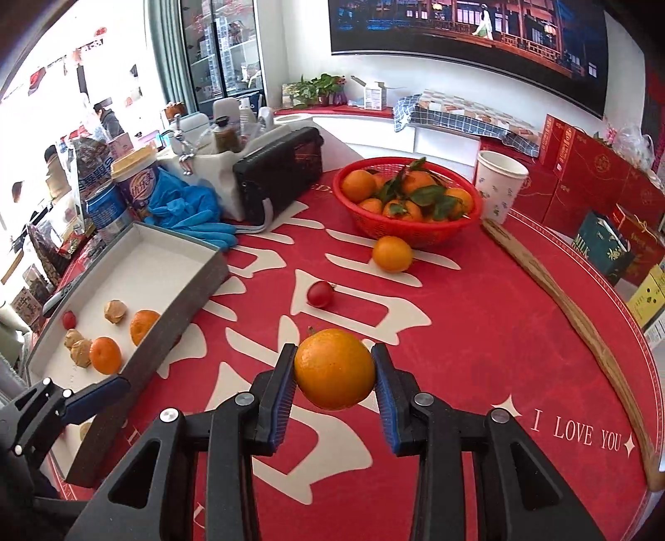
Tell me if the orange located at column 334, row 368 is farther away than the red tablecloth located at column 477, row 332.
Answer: No
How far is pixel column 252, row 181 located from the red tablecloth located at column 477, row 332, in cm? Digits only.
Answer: 26.4
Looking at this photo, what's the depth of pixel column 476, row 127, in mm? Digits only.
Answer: 1007
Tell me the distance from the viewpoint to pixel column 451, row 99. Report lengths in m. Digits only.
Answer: 1.119
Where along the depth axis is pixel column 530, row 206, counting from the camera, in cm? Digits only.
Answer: 95.6
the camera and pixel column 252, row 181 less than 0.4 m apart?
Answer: Yes
